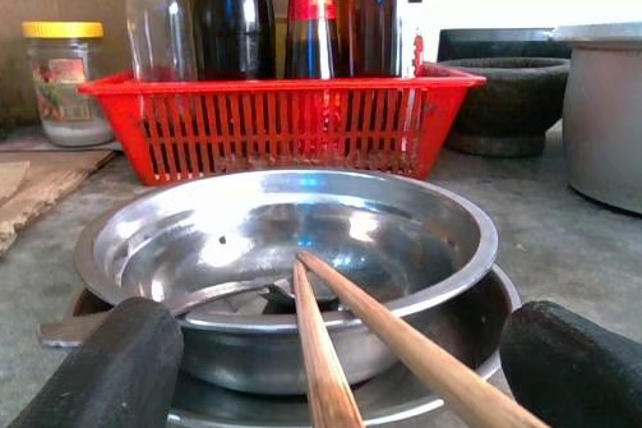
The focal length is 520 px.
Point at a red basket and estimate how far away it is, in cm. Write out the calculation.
Location: (179, 132)
Edges: (114, 131), (452, 120)
Apparent span = √((452 − 114)² + (131 − 120)²) = 338 px
Actual span ≈ 26.4 cm
Distance = focal length × actual span ÷ apparent span = 520 × 26.4 ÷ 338 = 40.6 cm
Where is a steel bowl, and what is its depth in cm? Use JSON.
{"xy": [406, 238], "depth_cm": 23.7}
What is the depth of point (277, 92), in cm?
38.5
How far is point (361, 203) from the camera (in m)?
0.257
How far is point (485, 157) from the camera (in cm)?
51.1
